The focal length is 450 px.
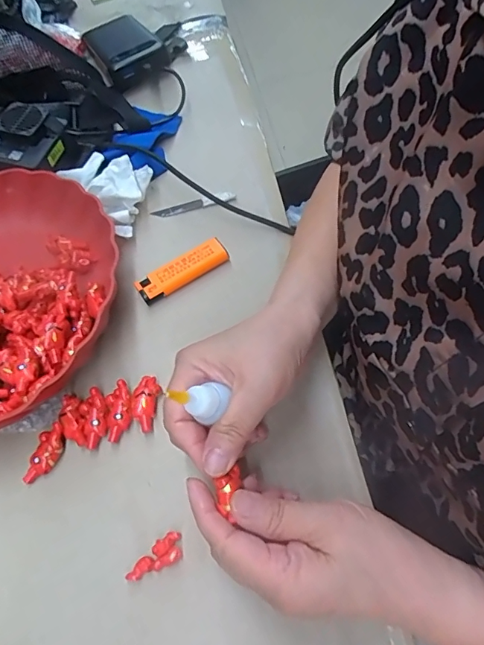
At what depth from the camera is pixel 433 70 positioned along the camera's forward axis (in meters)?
0.23

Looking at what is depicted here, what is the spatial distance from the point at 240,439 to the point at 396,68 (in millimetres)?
229

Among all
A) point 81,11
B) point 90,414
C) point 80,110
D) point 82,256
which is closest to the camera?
point 90,414

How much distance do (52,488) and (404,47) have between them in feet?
1.18

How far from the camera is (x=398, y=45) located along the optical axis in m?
0.25

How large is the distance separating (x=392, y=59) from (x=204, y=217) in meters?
0.22

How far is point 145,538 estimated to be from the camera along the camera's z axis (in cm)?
29.9

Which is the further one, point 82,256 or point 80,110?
point 80,110

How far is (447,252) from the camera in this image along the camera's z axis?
211 millimetres

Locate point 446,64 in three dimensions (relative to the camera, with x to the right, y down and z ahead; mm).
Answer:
(103, -131, 220)

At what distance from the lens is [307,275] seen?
1.013ft

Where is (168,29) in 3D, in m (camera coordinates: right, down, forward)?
(-0.100, -0.400, 0.603)

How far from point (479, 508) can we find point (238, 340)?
0.15 metres

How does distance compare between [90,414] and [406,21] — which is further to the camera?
[90,414]

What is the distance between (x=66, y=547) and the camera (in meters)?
0.30

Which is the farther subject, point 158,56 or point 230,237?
point 158,56

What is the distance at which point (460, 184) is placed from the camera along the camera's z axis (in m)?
0.21

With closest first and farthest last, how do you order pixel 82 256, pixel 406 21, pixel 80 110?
1. pixel 406 21
2. pixel 82 256
3. pixel 80 110

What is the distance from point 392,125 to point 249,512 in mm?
231

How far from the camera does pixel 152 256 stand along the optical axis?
1.359 ft

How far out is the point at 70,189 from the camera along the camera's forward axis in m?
0.40

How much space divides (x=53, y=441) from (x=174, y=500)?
0.10m

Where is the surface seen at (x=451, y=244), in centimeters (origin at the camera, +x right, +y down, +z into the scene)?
(9.9, -3.7, 20.9)
